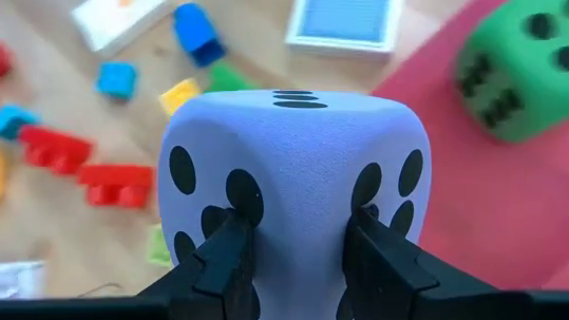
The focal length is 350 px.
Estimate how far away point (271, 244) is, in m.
0.090
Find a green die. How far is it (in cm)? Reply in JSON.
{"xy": [532, 61], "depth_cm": 19.7}
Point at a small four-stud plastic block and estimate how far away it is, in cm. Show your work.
Pixel: (194, 29)
Endpoints: (179, 43), (212, 26)
Size in pixels = sqrt((212 - 179)^2 + (43 - 26)^2) = 37 px
Physical size: about 3.5 cm
Distance from the camera = focal length * physical size / size in pixels = 350 * 3.5 / 37 = 33.1 cm
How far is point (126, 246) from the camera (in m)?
0.325
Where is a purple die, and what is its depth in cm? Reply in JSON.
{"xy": [288, 155], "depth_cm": 8.3}
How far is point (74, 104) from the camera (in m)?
0.375
